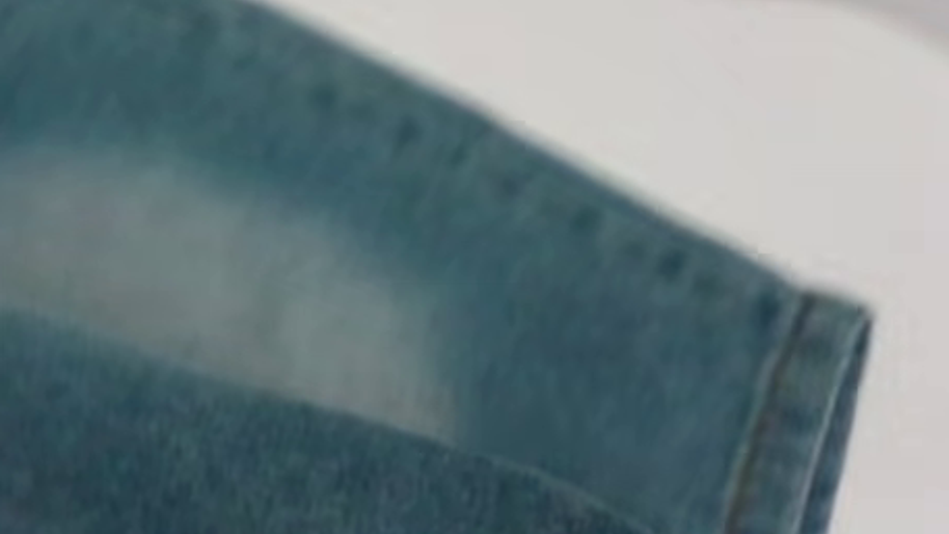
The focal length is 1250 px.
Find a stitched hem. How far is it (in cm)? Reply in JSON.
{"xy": [796, 420], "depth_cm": 32.6}
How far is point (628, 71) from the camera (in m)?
0.406
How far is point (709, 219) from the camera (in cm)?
36.9
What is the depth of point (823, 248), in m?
0.364
